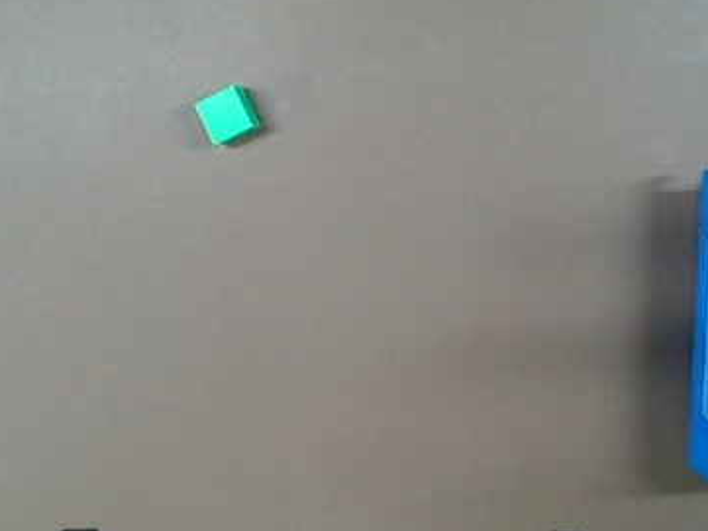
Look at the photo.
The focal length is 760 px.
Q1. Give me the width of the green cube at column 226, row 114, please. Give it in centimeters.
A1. 4.1cm.

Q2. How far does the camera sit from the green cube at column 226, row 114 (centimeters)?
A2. 57.4cm.

